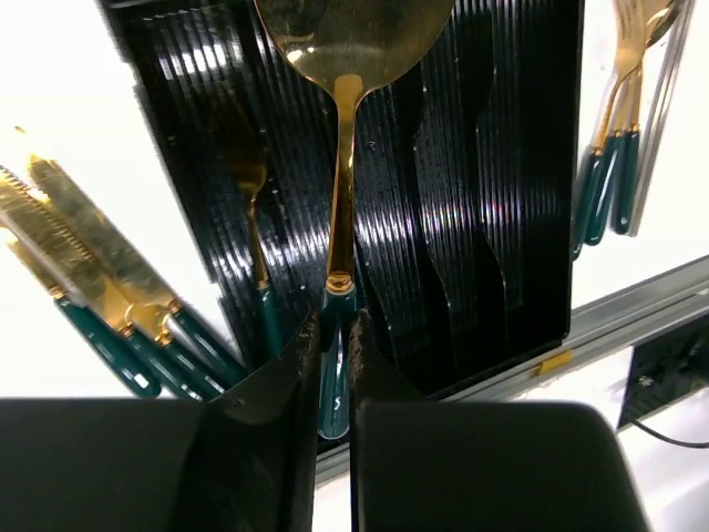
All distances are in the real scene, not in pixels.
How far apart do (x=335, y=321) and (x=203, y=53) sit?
0.15 m

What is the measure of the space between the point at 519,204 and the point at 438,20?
0.608ft

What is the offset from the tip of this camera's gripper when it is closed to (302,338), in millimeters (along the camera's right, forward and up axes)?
(-8, -33, -2)

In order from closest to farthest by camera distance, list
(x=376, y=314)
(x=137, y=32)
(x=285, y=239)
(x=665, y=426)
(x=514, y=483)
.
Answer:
(x=514, y=483), (x=137, y=32), (x=285, y=239), (x=376, y=314), (x=665, y=426)

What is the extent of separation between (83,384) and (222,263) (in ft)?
0.36

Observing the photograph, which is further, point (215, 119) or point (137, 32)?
point (215, 119)

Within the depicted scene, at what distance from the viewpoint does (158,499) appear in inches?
1.17

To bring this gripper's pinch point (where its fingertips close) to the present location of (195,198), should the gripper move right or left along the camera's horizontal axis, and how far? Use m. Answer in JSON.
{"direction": "left", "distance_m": 0.078}

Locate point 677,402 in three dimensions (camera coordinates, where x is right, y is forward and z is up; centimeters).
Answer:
(38.1, 50.7, -15.7)

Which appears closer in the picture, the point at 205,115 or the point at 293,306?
the point at 205,115

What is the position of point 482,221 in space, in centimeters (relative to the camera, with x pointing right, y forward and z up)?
(8.9, 30.2, 3.4)

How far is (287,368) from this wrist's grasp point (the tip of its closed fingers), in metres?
0.06

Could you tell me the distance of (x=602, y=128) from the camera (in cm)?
31.0

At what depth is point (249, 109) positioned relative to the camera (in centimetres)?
22.2

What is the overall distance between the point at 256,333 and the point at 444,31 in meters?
0.21

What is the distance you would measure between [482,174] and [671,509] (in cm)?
65.4

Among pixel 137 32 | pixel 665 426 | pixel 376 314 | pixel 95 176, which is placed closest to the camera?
pixel 137 32

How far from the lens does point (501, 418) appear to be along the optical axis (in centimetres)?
3.3

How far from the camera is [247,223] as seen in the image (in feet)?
0.80

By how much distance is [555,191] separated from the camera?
276 mm

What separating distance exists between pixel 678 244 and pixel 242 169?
398mm

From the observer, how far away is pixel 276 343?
0.27 meters

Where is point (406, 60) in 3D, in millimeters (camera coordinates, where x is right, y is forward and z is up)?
(18, 152, 74)

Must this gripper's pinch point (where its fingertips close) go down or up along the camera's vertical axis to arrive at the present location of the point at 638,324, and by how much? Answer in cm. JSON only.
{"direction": "down", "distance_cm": 3.7}

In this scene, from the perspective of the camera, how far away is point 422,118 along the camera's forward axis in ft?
0.84

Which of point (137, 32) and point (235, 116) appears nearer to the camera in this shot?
point (137, 32)

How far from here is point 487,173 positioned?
28.8 centimetres
